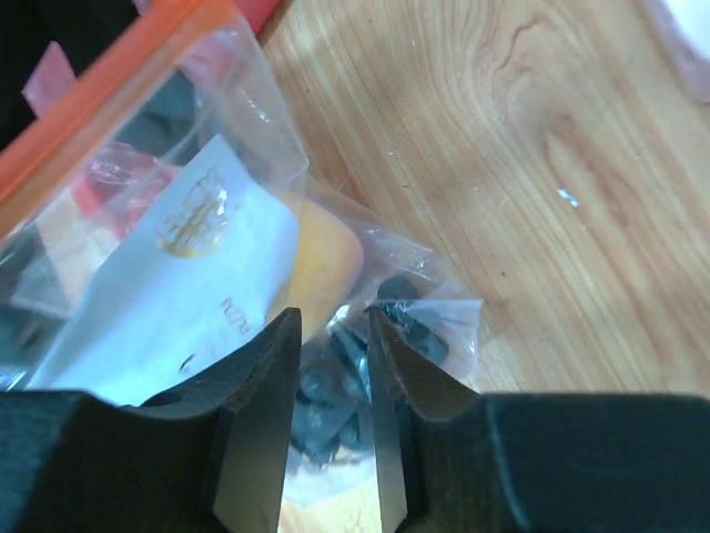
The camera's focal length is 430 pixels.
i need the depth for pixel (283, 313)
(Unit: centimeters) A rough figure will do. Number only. 14
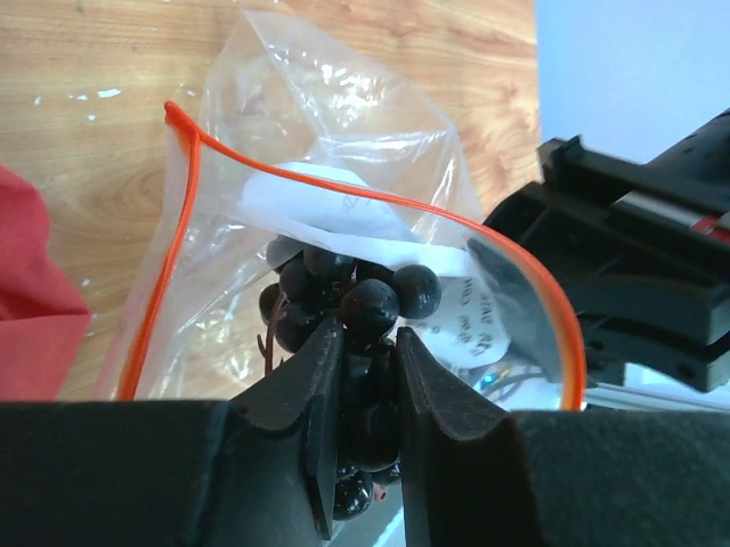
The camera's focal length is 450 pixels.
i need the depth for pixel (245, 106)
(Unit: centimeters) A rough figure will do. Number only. 24
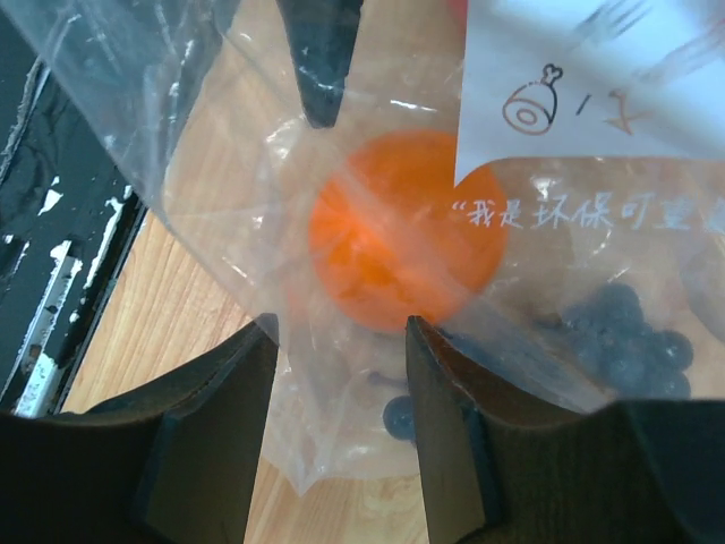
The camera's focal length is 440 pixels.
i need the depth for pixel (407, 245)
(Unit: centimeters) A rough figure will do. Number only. 19
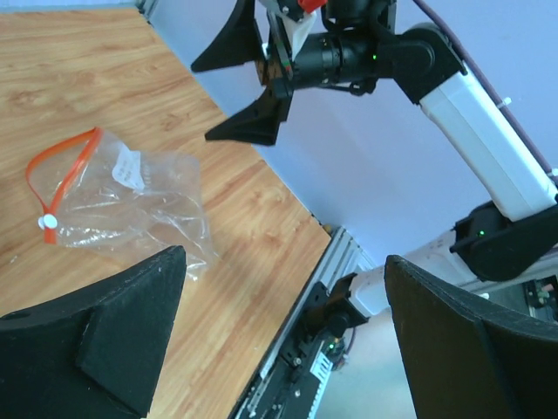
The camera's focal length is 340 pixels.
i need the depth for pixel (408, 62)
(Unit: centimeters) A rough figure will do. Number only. 34
